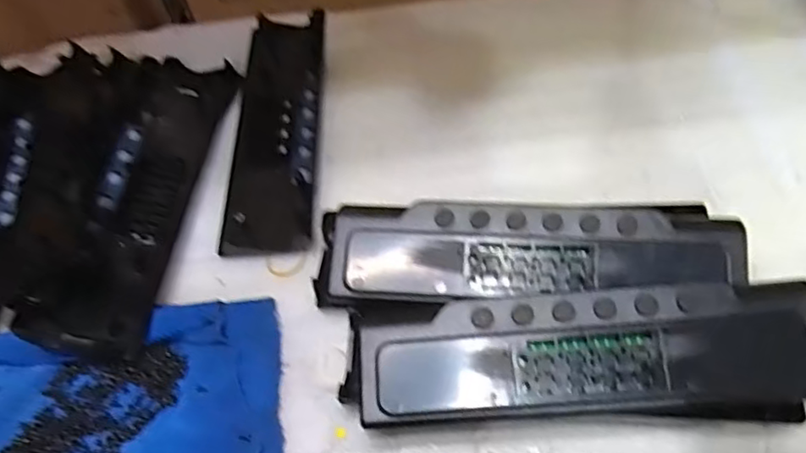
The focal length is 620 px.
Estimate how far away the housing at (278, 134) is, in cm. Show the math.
Opposite edges: (281, 22), (264, 255)
Physical size ≈ 18.3 cm
Size in the image = sqrt((281 - 264)^2 + (255 - 22)^2) = 234 px
Depth = focal length * physical size / size in the image = 620 * 18.3 / 234 = 48.5 cm
